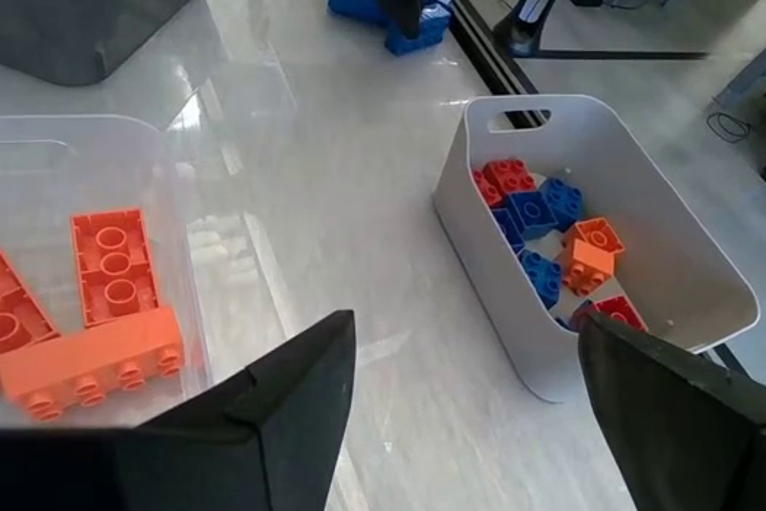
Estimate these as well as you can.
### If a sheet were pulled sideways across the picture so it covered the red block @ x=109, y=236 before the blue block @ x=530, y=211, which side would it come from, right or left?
Left.

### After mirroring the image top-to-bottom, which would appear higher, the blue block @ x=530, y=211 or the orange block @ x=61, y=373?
The orange block.

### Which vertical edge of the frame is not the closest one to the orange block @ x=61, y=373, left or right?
Right.

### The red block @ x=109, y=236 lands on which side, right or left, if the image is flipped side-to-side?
Right.

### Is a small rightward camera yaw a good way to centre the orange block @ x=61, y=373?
No.

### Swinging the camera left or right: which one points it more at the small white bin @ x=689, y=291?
Right.

